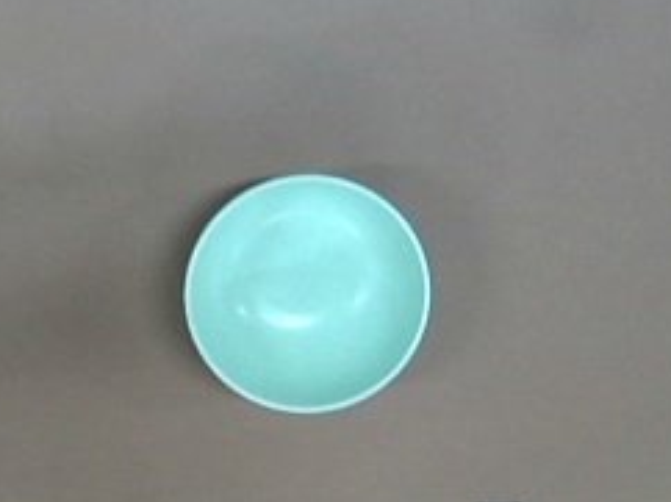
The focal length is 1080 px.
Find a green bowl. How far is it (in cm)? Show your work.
Location: (306, 278)
Edge pixels: (187, 293), (428, 293)
Size in pixels = 428 − 187 = 241 px
Actual size ≈ 13.7 cm
Distance from the camera = focal length × actual size ÷ size in pixels = 1080 × 13.7 ÷ 241 = 61.4 cm
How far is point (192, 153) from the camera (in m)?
0.625
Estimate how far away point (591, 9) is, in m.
0.613
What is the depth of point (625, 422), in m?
0.648
